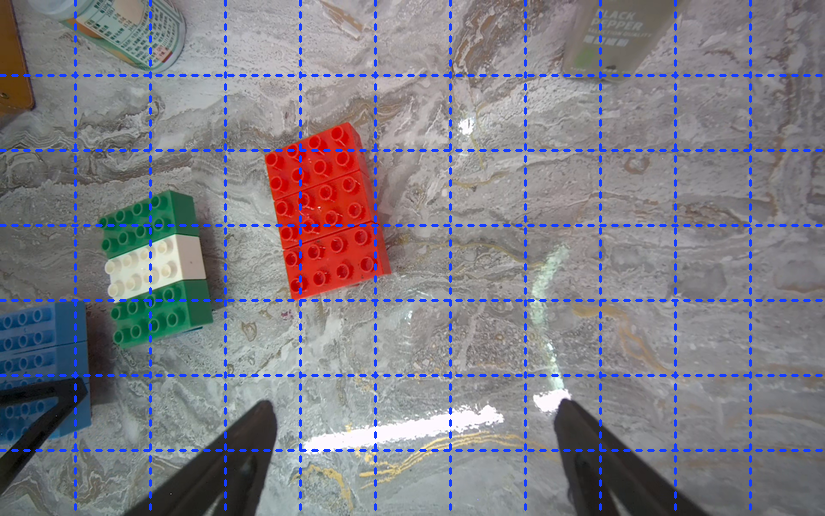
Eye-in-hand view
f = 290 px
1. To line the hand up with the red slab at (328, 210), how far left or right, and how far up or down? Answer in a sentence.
Getting the TCP in line with the red slab at (328, 210) takes 57 mm to the left and 27 mm up.
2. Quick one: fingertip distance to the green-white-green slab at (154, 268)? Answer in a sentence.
The distance from the fingertips to the green-white-green slab at (154, 268) is 224 mm.
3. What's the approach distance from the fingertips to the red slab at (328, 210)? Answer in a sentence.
The remaining forward travel before the fingers are even with the red slab at (328, 210) is 117 mm.
